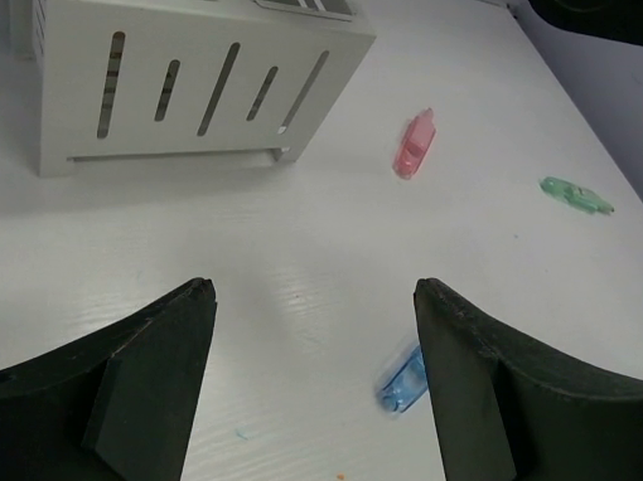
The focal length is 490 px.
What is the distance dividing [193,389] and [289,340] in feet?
0.629

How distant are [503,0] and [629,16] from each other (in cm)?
72.5

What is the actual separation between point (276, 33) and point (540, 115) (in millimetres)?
507

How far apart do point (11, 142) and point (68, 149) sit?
46mm

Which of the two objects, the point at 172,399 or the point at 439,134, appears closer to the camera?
the point at 172,399

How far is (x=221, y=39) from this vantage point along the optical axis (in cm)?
26.2

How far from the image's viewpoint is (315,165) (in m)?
0.412

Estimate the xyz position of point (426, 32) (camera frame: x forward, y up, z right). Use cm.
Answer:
(63.4, 27.2, 13.7)

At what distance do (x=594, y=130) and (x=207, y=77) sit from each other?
700 mm

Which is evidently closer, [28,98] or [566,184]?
[28,98]

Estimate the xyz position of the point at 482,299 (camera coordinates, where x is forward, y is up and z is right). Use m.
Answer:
(0.421, -0.050, 0.138)

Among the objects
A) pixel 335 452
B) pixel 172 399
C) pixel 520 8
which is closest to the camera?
pixel 172 399

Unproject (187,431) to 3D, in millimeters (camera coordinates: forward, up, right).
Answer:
(125, -48, -34)

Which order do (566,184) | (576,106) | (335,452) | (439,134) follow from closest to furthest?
1. (335,452)
2. (439,134)
3. (566,184)
4. (576,106)

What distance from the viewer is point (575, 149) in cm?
65.6

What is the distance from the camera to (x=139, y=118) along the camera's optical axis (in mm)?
288

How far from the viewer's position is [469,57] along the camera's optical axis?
0.651 meters

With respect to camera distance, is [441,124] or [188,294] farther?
[441,124]

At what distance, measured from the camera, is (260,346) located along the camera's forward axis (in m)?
0.307

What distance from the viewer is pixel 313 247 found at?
36.6 cm

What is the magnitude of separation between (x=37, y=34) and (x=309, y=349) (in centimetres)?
24.2

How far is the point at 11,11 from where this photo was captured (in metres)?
0.309

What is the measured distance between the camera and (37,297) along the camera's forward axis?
0.868 ft
